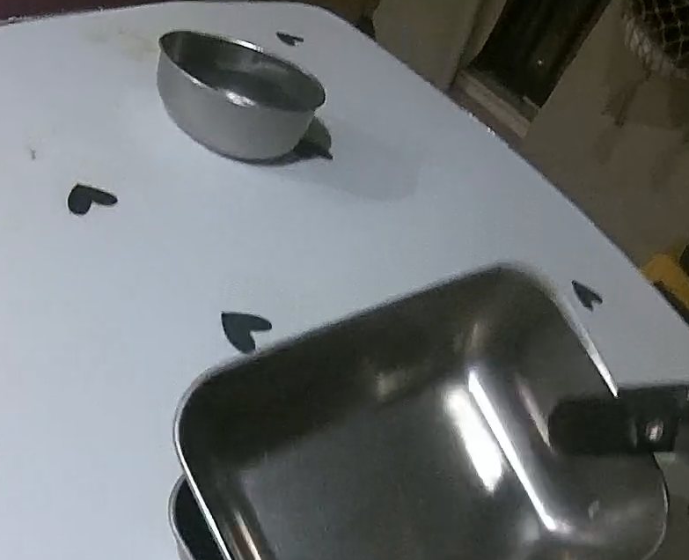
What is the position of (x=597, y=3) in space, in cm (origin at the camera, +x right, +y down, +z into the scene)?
(92.6, -106.8, 216.0)

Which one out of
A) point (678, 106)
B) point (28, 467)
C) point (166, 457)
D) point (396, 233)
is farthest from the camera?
point (678, 106)

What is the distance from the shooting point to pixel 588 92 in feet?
7.04

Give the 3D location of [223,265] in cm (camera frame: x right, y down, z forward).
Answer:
(-5.8, -0.8, 31.7)

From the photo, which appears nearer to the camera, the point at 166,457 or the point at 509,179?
the point at 166,457

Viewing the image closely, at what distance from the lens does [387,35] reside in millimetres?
2762

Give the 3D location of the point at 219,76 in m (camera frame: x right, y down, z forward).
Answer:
(-0.077, -0.137, 0.414)

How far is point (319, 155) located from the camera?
42.2 cm

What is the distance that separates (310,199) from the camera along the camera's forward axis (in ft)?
1.25

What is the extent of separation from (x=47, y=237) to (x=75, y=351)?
0.07 m

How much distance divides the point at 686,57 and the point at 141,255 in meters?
1.61

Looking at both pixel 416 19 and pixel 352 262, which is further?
pixel 416 19

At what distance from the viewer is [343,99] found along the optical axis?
1.631ft

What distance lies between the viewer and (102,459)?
8.74 inches

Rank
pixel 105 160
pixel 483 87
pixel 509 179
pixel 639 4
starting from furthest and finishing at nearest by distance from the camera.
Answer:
1. pixel 483 87
2. pixel 639 4
3. pixel 509 179
4. pixel 105 160

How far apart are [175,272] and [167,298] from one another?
0.062 feet

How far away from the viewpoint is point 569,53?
230.6cm

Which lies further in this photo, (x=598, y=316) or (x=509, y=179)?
(x=509, y=179)

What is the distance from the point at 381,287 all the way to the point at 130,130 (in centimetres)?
17.6

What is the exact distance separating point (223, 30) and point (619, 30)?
1915mm

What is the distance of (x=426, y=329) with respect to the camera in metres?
0.19

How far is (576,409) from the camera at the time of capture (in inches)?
7.26

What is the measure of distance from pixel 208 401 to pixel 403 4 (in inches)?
110.23
